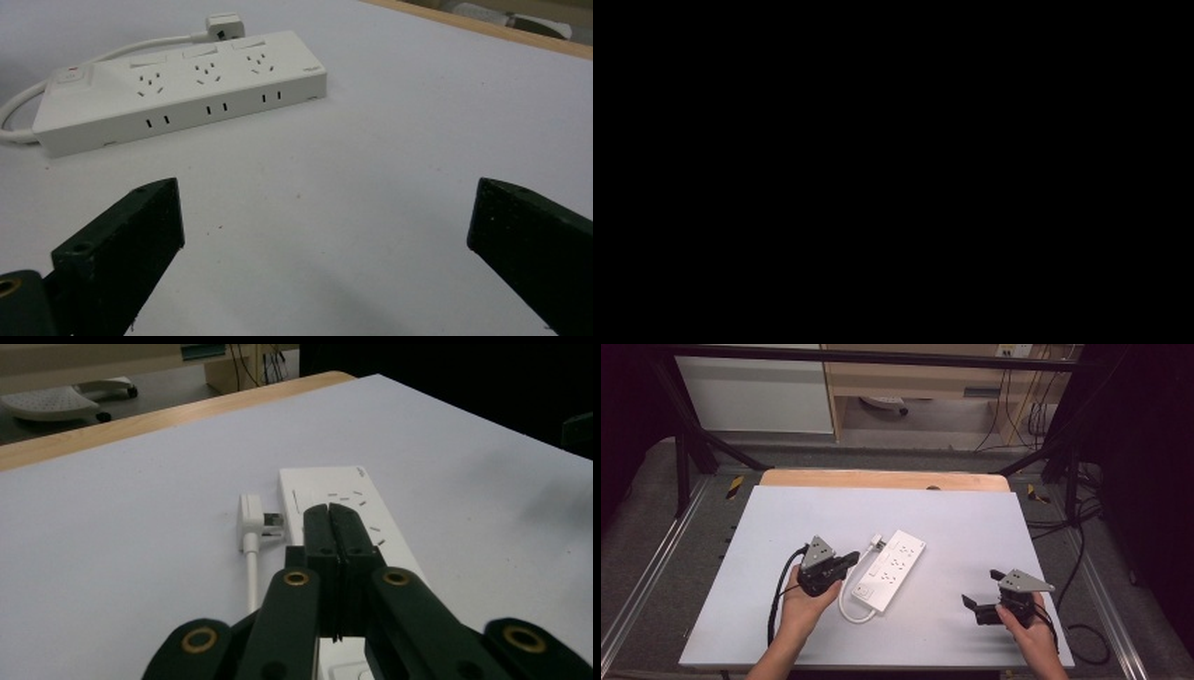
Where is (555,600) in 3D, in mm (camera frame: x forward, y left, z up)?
(228, -196, -67)

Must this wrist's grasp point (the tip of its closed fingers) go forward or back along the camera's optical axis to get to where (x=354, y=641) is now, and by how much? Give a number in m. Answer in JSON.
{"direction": "forward", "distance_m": 0.056}

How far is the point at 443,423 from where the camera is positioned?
1.434 feet

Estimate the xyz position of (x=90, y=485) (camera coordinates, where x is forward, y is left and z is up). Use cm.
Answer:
(28.2, 19.4, 2.5)

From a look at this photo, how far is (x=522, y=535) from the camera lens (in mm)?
278

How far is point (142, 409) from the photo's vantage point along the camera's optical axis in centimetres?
161.7

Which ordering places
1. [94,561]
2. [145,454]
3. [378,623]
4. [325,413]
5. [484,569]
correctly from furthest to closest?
[325,413] → [145,454] → [484,569] → [94,561] → [378,623]

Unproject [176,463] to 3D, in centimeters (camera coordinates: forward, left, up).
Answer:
(31.7, 12.5, 5.1)

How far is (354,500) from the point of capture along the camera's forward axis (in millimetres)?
259

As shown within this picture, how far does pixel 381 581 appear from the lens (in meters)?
0.071

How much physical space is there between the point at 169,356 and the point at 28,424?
79.7 centimetres

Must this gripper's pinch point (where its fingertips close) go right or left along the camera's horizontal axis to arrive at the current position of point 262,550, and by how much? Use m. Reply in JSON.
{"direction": "left", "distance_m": 0.037}

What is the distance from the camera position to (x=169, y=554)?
233mm

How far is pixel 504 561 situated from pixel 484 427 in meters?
0.265

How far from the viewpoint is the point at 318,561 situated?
7.9cm

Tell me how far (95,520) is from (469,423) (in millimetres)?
483

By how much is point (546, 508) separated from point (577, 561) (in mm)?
70

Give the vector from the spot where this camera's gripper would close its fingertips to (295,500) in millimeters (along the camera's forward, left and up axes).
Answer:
(138, 10, 18)

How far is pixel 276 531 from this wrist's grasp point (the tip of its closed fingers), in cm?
13.3

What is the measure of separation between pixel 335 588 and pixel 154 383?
7.108ft

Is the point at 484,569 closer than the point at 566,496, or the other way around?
the point at 484,569

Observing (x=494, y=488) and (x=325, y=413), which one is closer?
(x=494, y=488)

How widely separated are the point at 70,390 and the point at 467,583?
1.861 m

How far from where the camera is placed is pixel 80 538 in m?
0.238

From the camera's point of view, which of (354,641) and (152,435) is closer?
(354,641)

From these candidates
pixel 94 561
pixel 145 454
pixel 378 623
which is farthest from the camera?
pixel 145 454

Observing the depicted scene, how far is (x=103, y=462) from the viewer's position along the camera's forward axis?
0.310 meters
